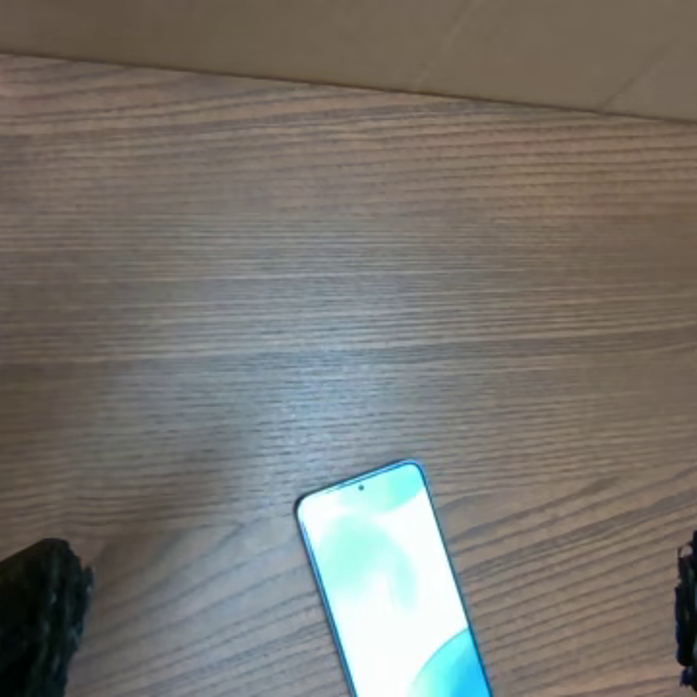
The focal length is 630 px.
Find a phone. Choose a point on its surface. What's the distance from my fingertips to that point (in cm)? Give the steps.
Where the fingertips would meet: at (380, 572), depth: about 9.5 cm
Phone: at (409, 651), depth: about 34.5 cm
Forward = object depth - fingertip depth = 34.5 - 9.5 = 25.0 cm
Right of the fingertips: about 1.3 cm
Down from the fingertips: about 13.3 cm
Distance = sqrt(forward^2 + right^2 + down^2) = sqrt(25.0^2 + 1.3^2 + 13.3^2) = 28.3 cm
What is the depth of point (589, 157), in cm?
44.4
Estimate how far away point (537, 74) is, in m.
0.398
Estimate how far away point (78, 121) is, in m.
0.336
